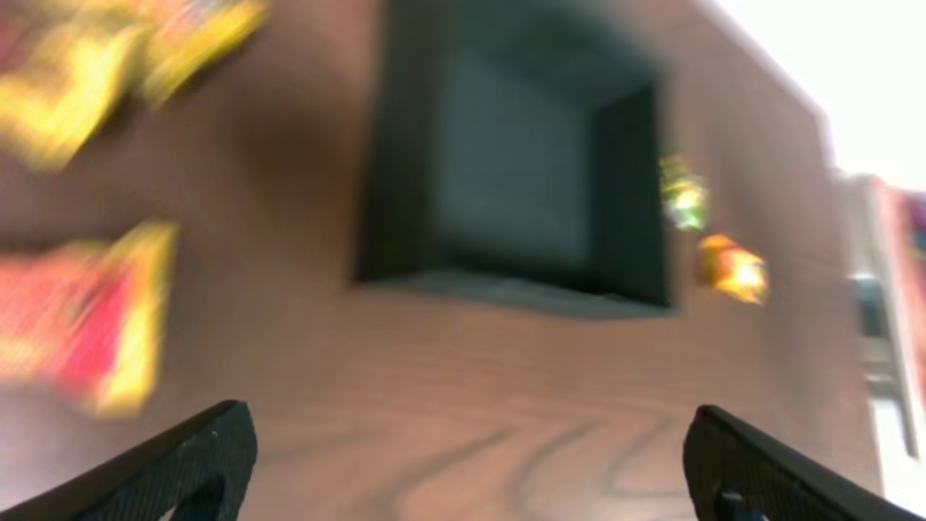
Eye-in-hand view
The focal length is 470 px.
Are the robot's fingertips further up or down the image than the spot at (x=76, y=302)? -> down
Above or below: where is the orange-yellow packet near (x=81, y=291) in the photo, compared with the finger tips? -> above
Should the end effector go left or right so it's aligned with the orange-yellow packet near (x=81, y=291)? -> left
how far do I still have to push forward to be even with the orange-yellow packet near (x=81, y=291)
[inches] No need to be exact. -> 3
